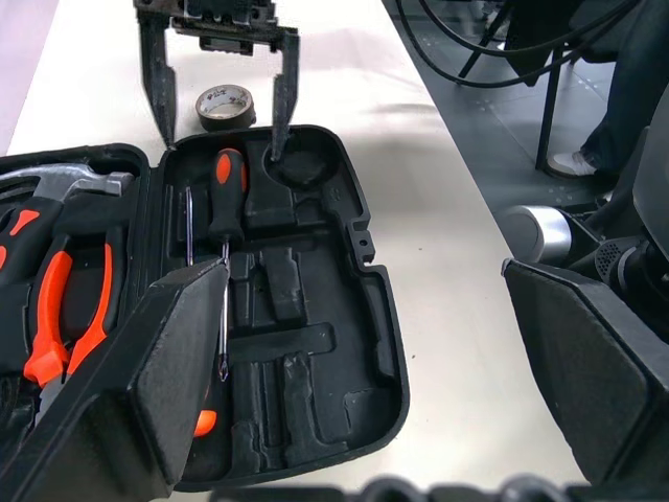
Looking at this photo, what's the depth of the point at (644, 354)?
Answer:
~6.1 cm.
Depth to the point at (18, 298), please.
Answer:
~23.8 cm.
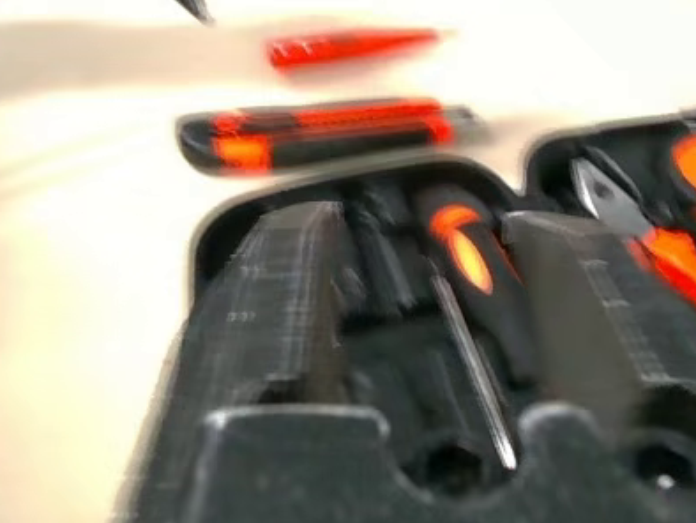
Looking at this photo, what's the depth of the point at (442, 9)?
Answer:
~39.2 cm.
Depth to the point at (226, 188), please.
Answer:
~30.7 cm.
